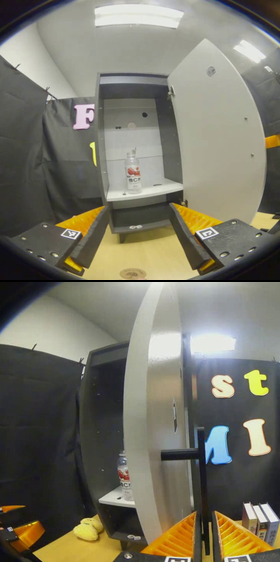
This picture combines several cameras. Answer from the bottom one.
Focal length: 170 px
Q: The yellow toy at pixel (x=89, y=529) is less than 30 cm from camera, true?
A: No
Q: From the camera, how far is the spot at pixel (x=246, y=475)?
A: 0.893 m or so.
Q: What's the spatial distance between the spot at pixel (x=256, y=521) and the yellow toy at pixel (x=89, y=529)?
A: About 0.811 m.
